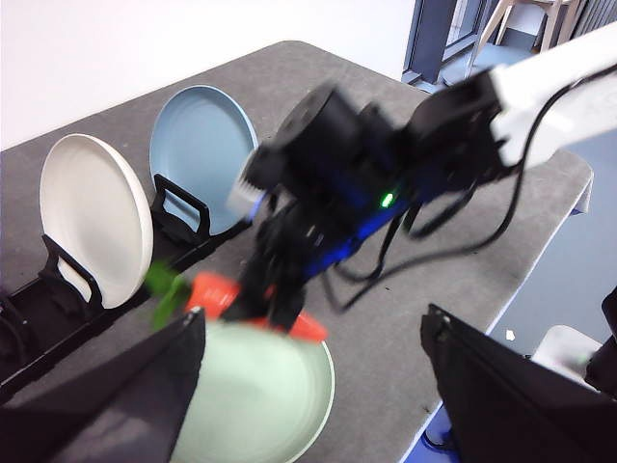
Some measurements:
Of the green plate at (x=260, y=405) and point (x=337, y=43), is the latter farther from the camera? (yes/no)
Yes.
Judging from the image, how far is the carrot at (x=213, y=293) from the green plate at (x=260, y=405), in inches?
6.5 in or so.
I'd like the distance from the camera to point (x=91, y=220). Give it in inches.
Depth: 21.0 in.
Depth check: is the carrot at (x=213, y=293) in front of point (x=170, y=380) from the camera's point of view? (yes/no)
No.
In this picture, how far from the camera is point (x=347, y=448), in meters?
It's roughly 0.445 m from the lens.
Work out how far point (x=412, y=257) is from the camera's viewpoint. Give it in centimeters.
I'd estimate 63.7 cm.
